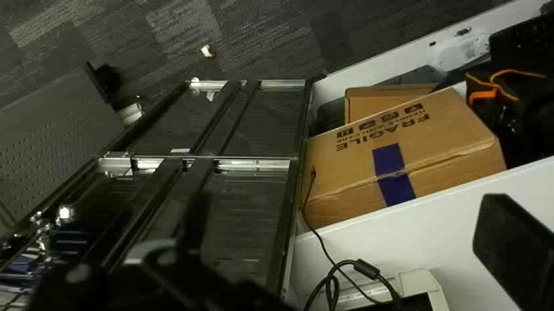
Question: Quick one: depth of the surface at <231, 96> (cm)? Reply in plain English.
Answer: The depth of the surface at <231, 96> is 144.2 cm.

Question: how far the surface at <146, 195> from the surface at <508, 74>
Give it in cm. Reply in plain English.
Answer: Measured in 3D, the distance from the surface at <146, 195> to the surface at <508, 74> is 69.9 cm.

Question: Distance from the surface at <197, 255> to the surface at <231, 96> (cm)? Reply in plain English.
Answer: Taking depth into account, the surface at <231, 96> and the surface at <197, 255> are 134.2 cm apart.

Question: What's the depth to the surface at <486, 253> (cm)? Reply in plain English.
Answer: The z-distance from the camera to the surface at <486, 253> is 15.5 cm.

